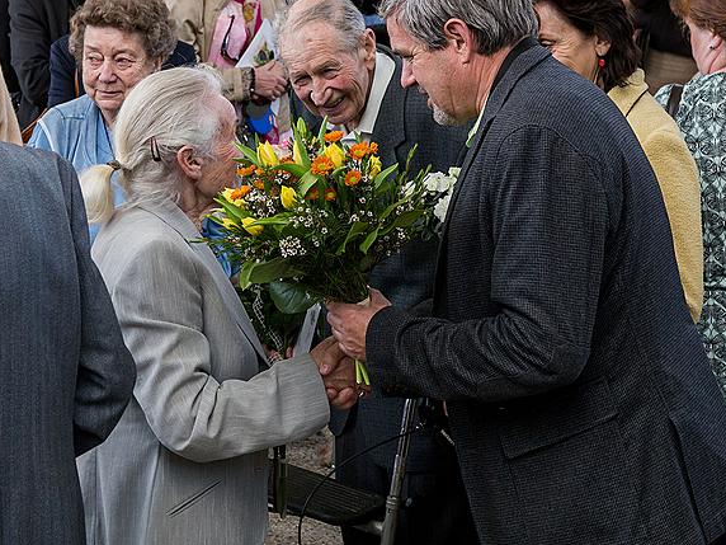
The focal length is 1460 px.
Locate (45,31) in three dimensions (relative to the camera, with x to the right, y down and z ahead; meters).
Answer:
(-1.25, -0.95, 5.69)

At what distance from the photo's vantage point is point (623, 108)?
365 cm

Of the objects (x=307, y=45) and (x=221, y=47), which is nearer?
(x=307, y=45)

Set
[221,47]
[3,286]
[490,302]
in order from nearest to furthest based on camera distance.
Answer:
[3,286], [490,302], [221,47]

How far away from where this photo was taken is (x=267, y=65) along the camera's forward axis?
5.66 m

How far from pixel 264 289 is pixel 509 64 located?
779 millimetres

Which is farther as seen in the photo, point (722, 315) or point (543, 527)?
point (722, 315)

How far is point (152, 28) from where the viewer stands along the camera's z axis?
4.46 metres

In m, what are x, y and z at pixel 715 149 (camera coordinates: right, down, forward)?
(0.87, -0.31, 3.65)

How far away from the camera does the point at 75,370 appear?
240 centimetres

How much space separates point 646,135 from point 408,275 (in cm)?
68

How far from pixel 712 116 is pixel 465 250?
4.00 ft

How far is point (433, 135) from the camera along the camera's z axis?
3.94 meters

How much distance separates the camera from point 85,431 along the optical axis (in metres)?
2.48

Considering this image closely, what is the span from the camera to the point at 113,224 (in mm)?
3047

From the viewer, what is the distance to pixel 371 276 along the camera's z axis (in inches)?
148

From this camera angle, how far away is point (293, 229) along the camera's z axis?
281cm

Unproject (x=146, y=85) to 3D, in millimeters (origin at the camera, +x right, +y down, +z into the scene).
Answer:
(-462, -398, 3095)

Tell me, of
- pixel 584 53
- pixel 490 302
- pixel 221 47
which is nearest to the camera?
pixel 490 302

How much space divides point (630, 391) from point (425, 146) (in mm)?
1410

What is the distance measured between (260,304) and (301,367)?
26cm

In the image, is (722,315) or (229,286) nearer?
(229,286)

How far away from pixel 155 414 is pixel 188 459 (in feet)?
0.46
